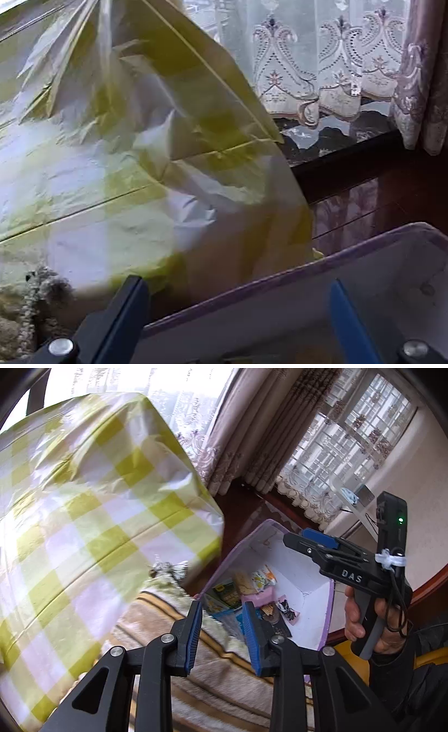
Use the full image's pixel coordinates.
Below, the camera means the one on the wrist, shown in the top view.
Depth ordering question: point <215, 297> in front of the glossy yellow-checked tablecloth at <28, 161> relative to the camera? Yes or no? yes
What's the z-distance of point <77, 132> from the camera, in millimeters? 362 millimeters or so.
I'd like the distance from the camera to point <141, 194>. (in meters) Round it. It's 0.28 meters away.
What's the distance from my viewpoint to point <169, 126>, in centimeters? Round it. It's about 28 centimeters away.
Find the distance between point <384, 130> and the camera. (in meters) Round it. 1.07 meters.
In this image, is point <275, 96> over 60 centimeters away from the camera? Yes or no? yes
